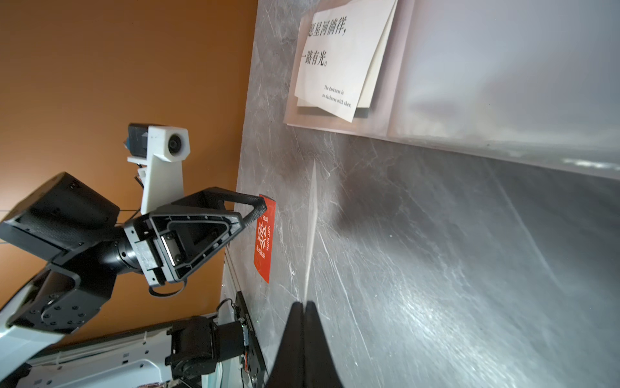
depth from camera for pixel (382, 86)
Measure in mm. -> Somewhere near 171 mm.
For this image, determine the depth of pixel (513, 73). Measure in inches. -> Close to 4 in.
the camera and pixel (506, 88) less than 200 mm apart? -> Yes
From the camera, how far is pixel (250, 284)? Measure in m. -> Roughly 0.49 m from the viewpoint.
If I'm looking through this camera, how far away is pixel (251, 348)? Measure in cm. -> Looks like 44 cm.
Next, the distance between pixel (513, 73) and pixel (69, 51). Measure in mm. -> About 708 mm apart.
